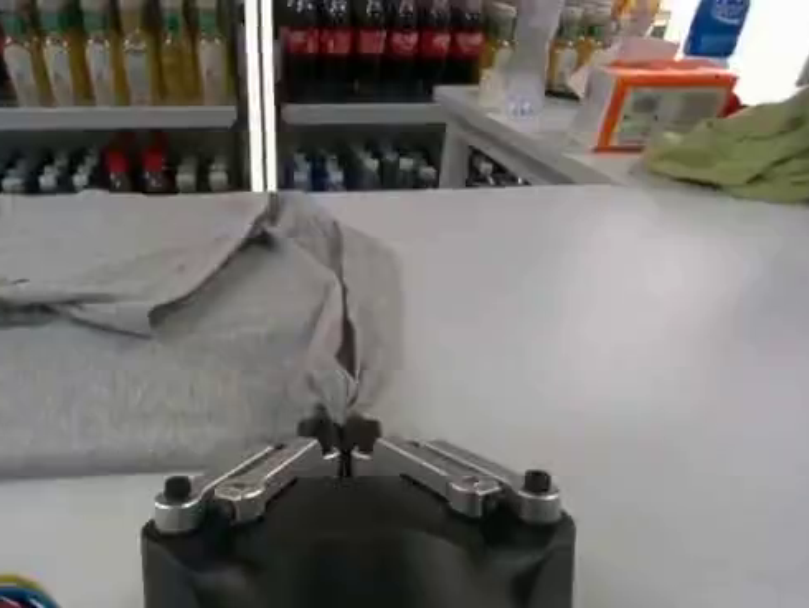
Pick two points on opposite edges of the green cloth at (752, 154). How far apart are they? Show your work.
True size ≈ 8.7 cm
Edges: (738, 112), (767, 199)
Apparent size = √((767 - 738)² + (199 - 112)²) = 92 px
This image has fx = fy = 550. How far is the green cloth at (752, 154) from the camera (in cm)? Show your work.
Distance from the camera = focal length × true size / apparent size = 550 × 8.7 / 92 = 52.0 cm
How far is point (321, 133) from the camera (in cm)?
126.0
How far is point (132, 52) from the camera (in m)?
1.044
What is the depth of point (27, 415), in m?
0.217
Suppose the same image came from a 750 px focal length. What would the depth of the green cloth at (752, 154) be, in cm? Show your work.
Distance from the camera = focal length × true size / apparent size = 750 × 8.7 / 92 = 70.9 cm
